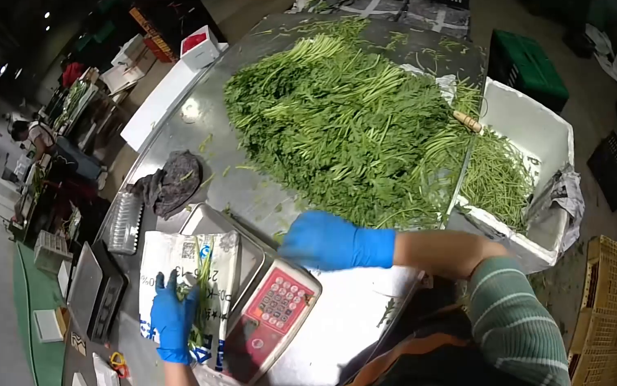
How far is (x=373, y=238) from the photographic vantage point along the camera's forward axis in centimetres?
31.9

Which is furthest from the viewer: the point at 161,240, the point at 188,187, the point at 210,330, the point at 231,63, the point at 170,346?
the point at 231,63

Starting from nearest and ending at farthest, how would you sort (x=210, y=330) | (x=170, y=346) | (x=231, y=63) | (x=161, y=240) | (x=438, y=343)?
(x=438, y=343) < (x=170, y=346) < (x=210, y=330) < (x=161, y=240) < (x=231, y=63)

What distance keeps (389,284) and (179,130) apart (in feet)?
3.020

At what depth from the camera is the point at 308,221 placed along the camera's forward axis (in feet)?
1.098

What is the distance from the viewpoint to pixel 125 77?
10.601 feet

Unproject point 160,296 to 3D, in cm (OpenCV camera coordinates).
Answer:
(-26.1, 17.9, 35.7)

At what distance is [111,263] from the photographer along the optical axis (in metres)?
0.679

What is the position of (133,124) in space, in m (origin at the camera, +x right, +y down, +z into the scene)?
(-1.620, -0.664, 1.853)

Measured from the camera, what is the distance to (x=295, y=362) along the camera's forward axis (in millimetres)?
458

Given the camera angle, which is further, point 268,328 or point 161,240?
point 161,240

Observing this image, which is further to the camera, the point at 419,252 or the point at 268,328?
the point at 268,328

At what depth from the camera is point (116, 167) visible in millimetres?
2254

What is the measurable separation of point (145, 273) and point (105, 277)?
1.111 feet

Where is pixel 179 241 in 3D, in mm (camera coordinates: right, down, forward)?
(-307, 113, 531)

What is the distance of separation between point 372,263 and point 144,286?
21.37 inches

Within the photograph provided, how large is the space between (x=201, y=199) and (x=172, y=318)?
0.445 meters

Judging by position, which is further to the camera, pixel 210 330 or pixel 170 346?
pixel 210 330

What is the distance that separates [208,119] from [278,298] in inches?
27.41

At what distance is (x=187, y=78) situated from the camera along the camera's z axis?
5.627 ft

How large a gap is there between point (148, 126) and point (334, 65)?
5.702 ft

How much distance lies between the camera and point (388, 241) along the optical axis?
312mm

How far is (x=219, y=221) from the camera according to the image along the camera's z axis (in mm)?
524
